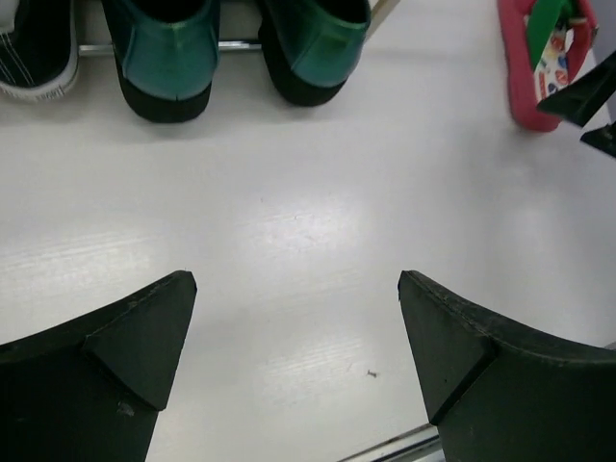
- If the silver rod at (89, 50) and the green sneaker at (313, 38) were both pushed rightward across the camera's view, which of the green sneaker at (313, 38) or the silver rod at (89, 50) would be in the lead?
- The green sneaker.
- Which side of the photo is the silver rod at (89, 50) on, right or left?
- Left.
